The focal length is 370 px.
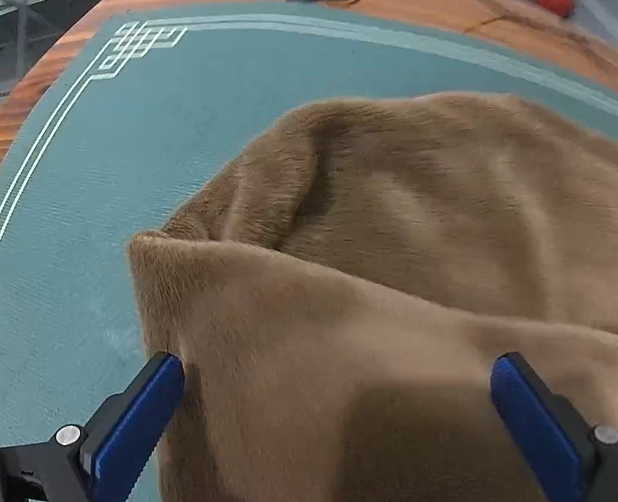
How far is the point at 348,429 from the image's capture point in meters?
0.091

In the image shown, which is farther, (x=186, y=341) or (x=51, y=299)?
(x=51, y=299)

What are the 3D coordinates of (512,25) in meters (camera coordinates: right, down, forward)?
(0.211, -0.240, 0.287)

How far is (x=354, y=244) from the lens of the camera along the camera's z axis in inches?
5.40

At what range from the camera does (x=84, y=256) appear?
0.153m

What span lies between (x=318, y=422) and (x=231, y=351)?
3.2 centimetres

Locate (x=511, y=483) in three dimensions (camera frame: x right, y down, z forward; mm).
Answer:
(60, 71, 81)

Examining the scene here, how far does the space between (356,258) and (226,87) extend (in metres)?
0.143

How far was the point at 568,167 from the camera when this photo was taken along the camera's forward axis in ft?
0.503

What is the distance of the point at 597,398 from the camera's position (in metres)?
0.091

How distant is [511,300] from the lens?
5.08 inches

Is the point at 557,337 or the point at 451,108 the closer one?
the point at 557,337

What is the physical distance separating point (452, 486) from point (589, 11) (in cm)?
184.3

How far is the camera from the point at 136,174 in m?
0.175

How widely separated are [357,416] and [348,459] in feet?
0.045

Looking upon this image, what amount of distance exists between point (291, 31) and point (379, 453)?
269 millimetres

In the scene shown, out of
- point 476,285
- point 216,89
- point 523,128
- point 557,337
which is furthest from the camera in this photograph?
point 216,89

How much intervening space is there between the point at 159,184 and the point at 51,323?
88mm

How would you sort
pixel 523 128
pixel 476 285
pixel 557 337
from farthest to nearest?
pixel 523 128
pixel 476 285
pixel 557 337

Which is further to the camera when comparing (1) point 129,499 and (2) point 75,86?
(2) point 75,86

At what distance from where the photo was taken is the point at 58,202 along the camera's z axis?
0.166 meters

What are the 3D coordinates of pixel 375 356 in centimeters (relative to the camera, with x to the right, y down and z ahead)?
(1.8, 2.9, 9.8)

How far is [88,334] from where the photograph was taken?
0.136 m
